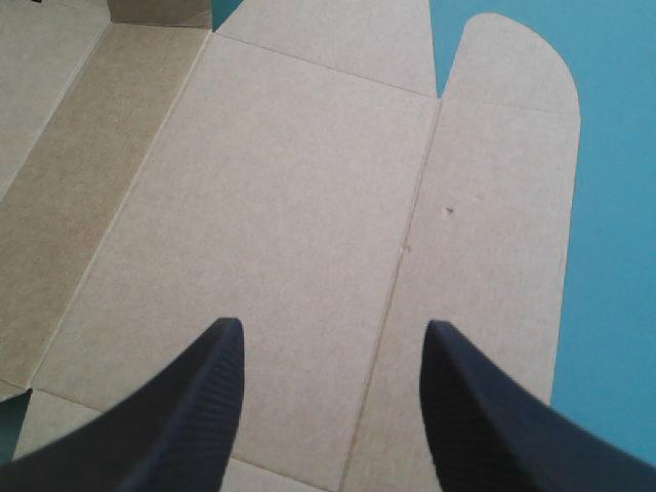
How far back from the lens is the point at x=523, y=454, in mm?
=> About 68mm
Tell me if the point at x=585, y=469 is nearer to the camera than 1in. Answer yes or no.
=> No
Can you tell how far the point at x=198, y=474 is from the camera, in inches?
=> About 3.4in
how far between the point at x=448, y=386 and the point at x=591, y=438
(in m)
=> About 0.029m
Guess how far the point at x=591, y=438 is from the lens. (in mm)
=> About 75mm
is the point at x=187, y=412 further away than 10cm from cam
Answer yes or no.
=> No
